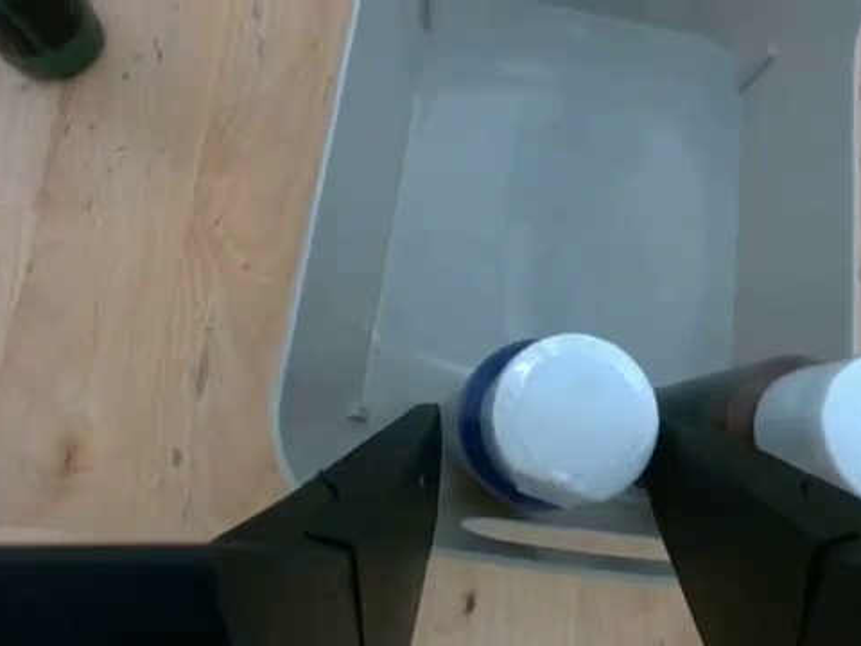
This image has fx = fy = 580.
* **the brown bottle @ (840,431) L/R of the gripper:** right
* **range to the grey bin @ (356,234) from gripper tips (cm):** 8
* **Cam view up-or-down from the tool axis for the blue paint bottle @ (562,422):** up
